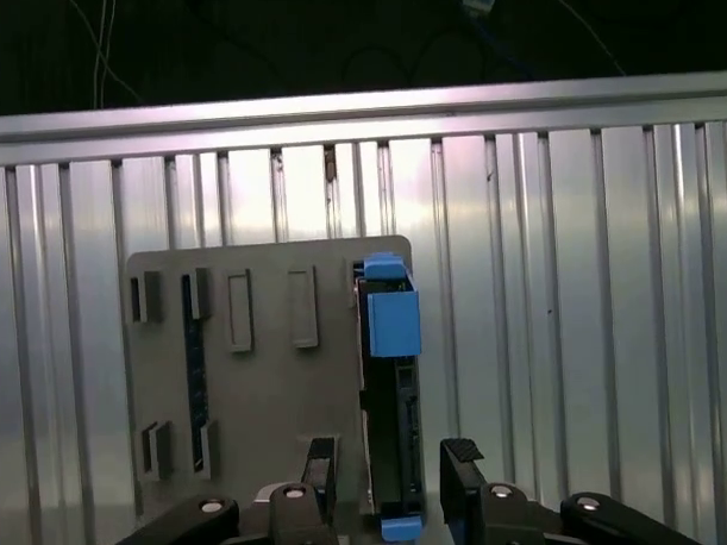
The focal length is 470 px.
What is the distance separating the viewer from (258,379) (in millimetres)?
341

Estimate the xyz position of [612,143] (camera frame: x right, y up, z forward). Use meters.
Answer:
(0.186, 0.097, 0.353)

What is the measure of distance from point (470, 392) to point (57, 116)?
0.371m

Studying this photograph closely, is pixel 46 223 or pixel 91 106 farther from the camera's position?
pixel 91 106

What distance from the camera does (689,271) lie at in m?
0.353

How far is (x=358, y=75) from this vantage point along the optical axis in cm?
118.0

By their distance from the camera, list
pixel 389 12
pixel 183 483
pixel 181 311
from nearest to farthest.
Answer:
pixel 181 311 < pixel 183 483 < pixel 389 12

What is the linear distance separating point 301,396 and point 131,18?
1.243 m

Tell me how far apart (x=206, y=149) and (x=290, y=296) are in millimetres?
128

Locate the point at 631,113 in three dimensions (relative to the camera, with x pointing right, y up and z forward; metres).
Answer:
(0.200, 0.118, 0.351)

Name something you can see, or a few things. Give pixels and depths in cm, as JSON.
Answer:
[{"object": "disk", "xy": [381, 329], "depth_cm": 19.1}]

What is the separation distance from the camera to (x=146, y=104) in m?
1.185

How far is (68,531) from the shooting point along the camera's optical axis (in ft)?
1.147

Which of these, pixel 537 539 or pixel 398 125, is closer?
pixel 537 539

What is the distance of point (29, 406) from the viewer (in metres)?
0.350

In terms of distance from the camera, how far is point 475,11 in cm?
117.8

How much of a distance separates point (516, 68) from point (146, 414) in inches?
46.21

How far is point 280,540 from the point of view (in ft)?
0.315
